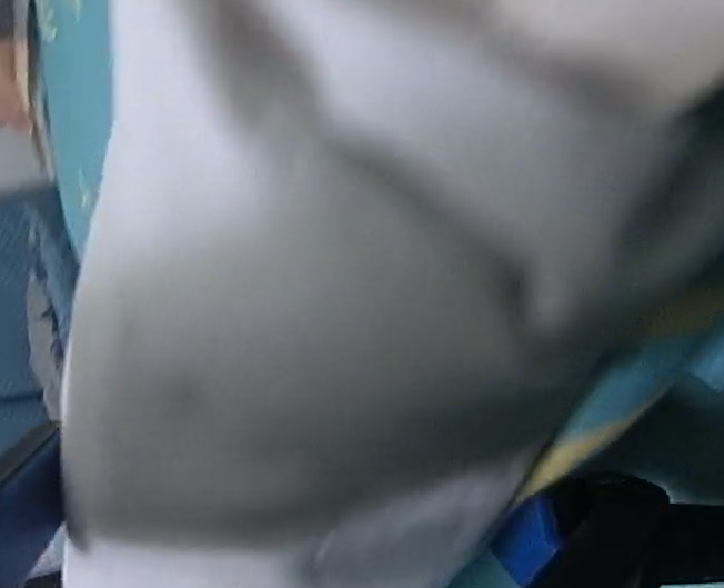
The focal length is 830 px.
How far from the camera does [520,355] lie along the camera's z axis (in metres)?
0.08

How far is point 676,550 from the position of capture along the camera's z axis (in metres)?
0.09

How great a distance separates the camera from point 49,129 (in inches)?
32.52

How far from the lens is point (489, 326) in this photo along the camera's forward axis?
8.3cm

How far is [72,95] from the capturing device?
0.67 meters

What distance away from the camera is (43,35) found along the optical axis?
752 mm

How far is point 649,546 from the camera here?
0.08 m
